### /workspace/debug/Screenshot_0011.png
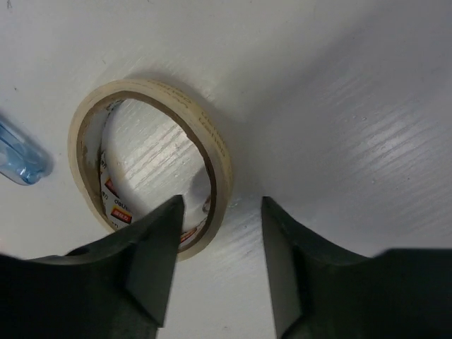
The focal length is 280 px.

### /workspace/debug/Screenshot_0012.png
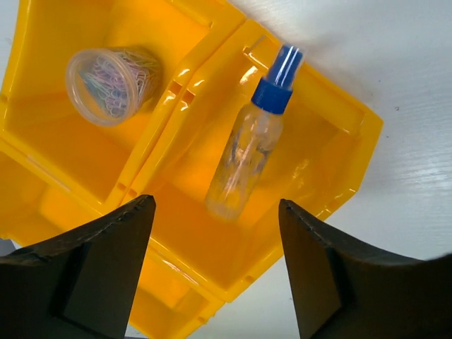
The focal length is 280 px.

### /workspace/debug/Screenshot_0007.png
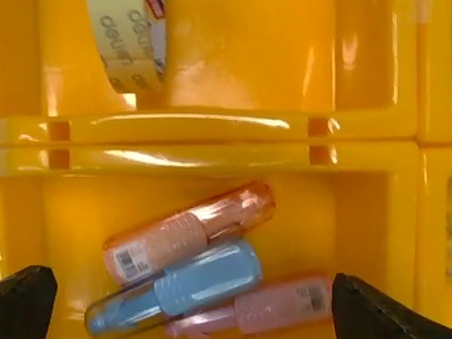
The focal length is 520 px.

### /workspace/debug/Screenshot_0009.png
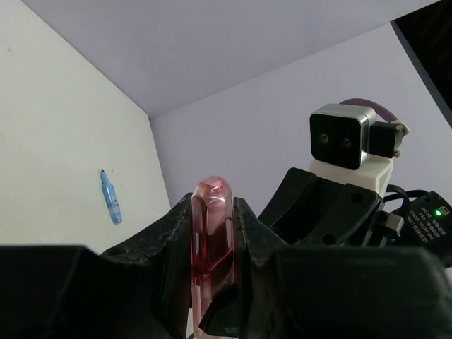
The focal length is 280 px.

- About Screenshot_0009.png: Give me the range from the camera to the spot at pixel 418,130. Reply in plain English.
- Approximately 78.9cm.
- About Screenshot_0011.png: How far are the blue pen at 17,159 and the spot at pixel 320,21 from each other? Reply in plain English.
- 17.7cm
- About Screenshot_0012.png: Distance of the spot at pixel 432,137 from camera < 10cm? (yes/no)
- no
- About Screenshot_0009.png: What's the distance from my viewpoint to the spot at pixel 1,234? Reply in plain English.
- I'd estimate 31.7cm.
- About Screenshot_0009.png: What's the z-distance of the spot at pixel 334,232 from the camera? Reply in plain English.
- Looks like 15.6cm.
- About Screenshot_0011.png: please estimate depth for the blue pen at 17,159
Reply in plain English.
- Its depth is about 15.8cm.
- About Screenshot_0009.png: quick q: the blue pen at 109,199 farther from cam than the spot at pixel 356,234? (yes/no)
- yes
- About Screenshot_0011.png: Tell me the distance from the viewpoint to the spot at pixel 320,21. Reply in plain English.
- About 12.1cm from the camera.
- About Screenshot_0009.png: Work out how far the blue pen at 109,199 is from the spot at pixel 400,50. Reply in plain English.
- 94.7cm
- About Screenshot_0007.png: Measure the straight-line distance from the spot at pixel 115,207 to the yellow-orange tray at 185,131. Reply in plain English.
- Approximately 9.0cm.
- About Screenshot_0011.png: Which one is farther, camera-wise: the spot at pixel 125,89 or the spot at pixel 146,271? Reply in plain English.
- The spot at pixel 125,89, I'd say.
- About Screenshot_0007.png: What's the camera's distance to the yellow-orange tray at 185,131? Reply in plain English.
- The depth is 17.7cm.
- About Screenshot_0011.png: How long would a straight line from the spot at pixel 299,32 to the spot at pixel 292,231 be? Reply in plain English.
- Around 8.8cm.
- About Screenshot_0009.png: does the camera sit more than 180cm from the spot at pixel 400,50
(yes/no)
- no
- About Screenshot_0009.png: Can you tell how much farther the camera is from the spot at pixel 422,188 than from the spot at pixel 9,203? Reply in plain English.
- by 40.8cm
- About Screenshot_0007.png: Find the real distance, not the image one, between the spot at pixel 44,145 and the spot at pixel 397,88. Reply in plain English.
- Roughly 12.1cm.
